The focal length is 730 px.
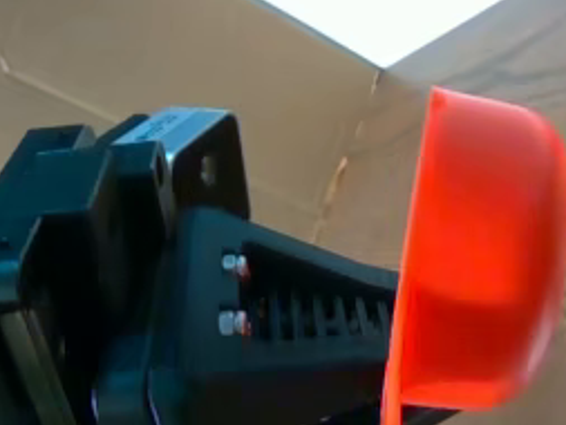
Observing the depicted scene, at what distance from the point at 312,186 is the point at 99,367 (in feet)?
2.723

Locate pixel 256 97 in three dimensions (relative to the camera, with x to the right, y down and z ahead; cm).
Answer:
(-2.9, -14.3, 94.2)

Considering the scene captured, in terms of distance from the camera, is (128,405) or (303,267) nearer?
(128,405)

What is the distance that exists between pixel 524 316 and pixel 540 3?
61.4cm

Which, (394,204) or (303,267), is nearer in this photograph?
(303,267)

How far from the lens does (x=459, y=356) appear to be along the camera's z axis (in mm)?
109

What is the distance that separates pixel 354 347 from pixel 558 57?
1.682 feet

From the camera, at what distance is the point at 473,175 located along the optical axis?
0.363ft

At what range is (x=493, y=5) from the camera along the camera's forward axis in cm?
74.5

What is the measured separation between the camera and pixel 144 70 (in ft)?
2.973

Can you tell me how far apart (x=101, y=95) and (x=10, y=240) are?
801mm

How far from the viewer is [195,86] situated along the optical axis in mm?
922

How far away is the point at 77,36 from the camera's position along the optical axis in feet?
2.913

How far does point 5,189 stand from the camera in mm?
134

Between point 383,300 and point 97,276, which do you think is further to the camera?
point 383,300

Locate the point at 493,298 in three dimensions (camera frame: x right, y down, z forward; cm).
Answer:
(3.2, 1.3, 10.6)

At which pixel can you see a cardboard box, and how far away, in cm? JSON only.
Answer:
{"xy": [95, 25], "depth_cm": 89.4}

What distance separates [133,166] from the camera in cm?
15.3
